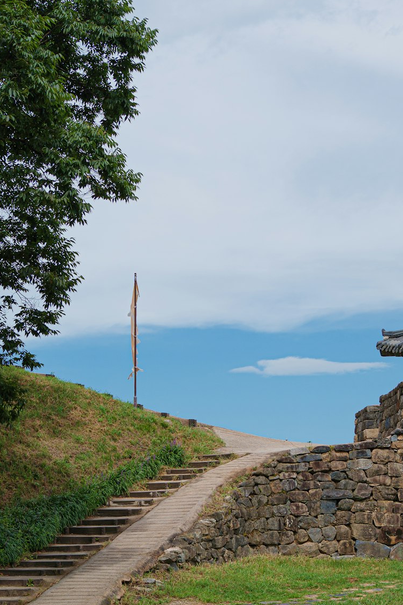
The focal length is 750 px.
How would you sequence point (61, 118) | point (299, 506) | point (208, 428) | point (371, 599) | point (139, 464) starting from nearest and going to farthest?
point (371, 599), point (61, 118), point (299, 506), point (139, 464), point (208, 428)

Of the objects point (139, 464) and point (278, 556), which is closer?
point (278, 556)

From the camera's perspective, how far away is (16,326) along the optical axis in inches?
612

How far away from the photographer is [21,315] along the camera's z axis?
50.8 feet

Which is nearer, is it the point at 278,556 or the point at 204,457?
the point at 278,556

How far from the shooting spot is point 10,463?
1830 centimetres

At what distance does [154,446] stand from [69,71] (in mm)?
10167

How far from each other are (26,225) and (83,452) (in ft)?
23.4

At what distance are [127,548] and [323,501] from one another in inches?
164

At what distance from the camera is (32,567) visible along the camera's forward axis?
13662 millimetres

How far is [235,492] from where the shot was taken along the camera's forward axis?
15685 millimetres

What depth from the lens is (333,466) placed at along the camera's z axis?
15.5 m

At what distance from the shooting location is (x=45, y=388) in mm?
23344

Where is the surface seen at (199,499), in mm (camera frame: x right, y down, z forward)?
(-40, 4051, 15548)

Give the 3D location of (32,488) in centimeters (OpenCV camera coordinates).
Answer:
(-389, 427, 1748)

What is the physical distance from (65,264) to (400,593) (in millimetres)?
8758

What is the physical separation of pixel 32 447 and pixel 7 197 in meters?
7.27

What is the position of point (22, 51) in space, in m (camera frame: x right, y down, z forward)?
(-2.82, -3.95, 11.78)

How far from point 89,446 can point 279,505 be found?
258 inches

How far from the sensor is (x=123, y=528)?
15.2m

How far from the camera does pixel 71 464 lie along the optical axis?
18983 millimetres

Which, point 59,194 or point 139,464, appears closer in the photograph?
point 59,194

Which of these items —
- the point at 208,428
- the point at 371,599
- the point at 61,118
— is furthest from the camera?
the point at 208,428
